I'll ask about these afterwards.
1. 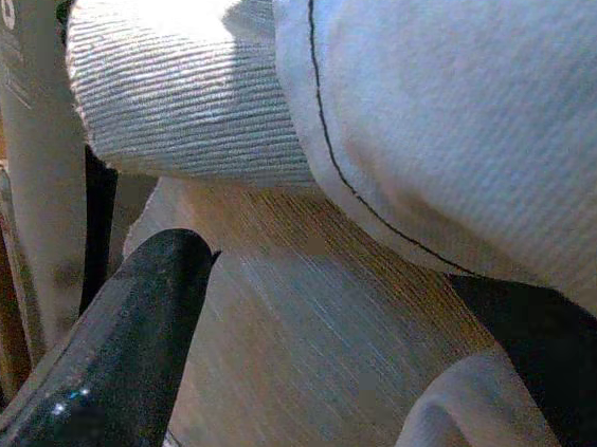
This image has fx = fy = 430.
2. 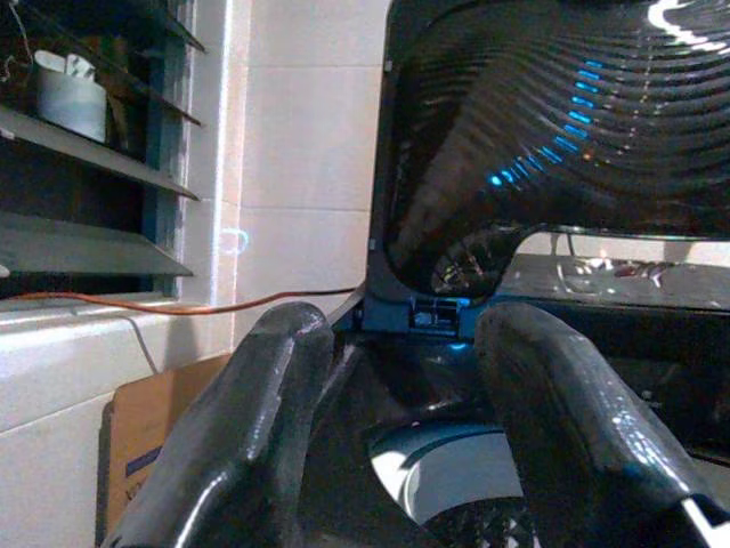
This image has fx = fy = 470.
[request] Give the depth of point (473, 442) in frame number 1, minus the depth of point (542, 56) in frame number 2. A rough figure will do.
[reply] -39 cm
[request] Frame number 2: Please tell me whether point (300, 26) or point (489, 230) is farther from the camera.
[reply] point (300, 26)
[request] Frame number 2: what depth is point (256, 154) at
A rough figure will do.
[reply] 101 cm
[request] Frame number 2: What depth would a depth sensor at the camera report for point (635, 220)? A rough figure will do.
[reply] 46 cm
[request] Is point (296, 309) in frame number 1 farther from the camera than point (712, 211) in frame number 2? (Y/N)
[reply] N
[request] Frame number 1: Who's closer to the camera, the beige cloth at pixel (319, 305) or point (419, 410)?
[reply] point (419, 410)
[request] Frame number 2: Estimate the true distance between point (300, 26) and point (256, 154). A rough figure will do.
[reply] 29 cm
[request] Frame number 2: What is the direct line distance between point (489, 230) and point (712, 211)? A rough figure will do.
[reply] 21 cm
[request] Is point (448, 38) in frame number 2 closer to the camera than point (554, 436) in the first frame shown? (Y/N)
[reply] N
